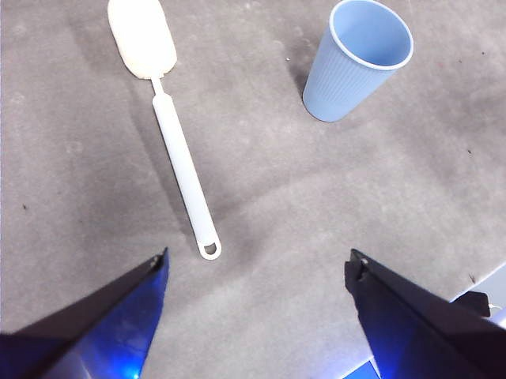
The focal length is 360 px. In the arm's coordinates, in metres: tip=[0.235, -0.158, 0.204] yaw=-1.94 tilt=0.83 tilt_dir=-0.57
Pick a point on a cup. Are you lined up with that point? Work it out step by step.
Cup: at (366, 43)
Going straight down, the gripper lands at: (209, 320)
Gap right in the picture ≈ 0.133 m
Gap up in the picture ≈ 0.256 m
Picture right, in the arm's axes = (cos(yaw), sin(yaw)) = (cos(-1.94), sin(-1.94)) = (-0.361, -0.933)
Picture up, in the arm's axes = (-sin(yaw), cos(yaw)) = (0.933, -0.361)
Move = gap right × picture right + gap up × picture up = 0.133 × (-0.361, -0.933) + 0.256 × (0.933, -0.361) = (0.191, -0.217) m
Target = tip + move = (0.235, -0.158) + (0.191, -0.217) = (0.426, -0.375) m
Distance to move = √(0.191² + (-0.217)²) = 0.289 m
Lined up (within 0.02 m)? 0.289 ≥ 0.02, so no
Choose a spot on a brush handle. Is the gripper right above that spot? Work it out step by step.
Brush handle: at (206, 236)
Going straight down, the gripper lands at: (209, 320)
Gap right in the picture ≈ -0.008 m
Gap up in the picture ≈ 0.069 m
Picture right, in the arm's axes = (cos(yaw), sin(yaw)) = (cos(-1.94), sin(-1.94)) = (-0.361, -0.933)
Picture up, in the arm's axes = (-sin(yaw), cos(yaw)) = (0.933, -0.361)
Move = gap right × picture right + gap up × picture up = -0.008 × (-0.361, -0.933) + 0.069 × (0.933, -0.361) = (0.067, -0.017) m
Target = tip + move = (0.235, -0.158) + (0.067, -0.017) = (0.302, -0.175) m
Distance to move = √(0.067² + (-0.017)²) = 0.069 m
Lined up (within 0.02 m)? 0.069 ≥ 0.02, so no
